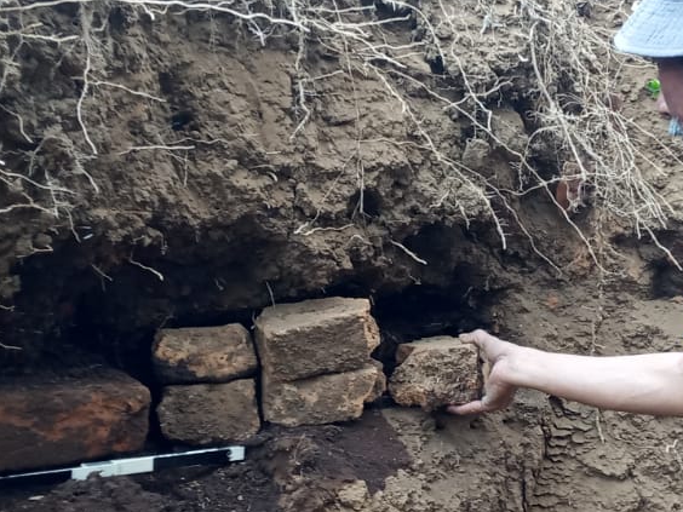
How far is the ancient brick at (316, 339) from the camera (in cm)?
304.3
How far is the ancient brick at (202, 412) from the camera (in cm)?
300.0
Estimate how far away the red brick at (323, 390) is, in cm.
306.6
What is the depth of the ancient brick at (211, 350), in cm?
299.2
